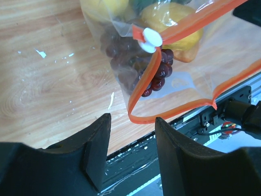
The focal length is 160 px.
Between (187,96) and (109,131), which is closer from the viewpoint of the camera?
(109,131)

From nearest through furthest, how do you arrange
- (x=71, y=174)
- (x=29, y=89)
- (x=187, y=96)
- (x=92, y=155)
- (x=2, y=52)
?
1. (x=71, y=174)
2. (x=92, y=155)
3. (x=2, y=52)
4. (x=29, y=89)
5. (x=187, y=96)

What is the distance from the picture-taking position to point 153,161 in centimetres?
39.0

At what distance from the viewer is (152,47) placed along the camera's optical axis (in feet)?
0.375

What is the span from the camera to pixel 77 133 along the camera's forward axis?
9.8 centimetres

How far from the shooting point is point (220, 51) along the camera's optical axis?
38.8 cm

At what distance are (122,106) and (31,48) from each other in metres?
0.178

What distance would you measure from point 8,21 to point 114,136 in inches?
9.91

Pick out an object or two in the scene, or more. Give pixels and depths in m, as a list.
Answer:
- small white slider (151, 37): 0.111 m
- red zipper (143, 87): 0.160 m

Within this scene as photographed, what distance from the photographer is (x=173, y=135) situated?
97 millimetres

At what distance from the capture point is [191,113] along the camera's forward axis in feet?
1.338

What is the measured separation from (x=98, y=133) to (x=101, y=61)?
20.2 centimetres

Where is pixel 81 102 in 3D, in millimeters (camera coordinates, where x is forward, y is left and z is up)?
(283, 92, -7)

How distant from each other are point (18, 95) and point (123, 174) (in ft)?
0.877

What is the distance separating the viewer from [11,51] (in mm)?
222

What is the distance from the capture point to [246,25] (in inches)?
15.88

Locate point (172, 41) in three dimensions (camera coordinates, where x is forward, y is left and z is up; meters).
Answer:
(0.117, -0.029, 0.043)

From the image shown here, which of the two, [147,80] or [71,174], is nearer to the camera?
[71,174]
